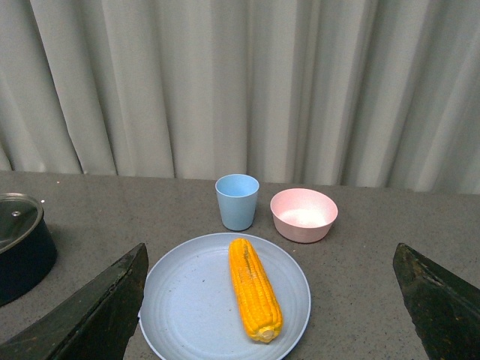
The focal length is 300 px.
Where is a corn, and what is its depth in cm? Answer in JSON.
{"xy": [255, 289], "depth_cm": 37.3}
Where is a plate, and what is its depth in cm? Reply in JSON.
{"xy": [187, 300], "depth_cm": 41.5}
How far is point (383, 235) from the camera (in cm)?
54.7
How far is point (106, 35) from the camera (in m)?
0.569
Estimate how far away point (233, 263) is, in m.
0.423
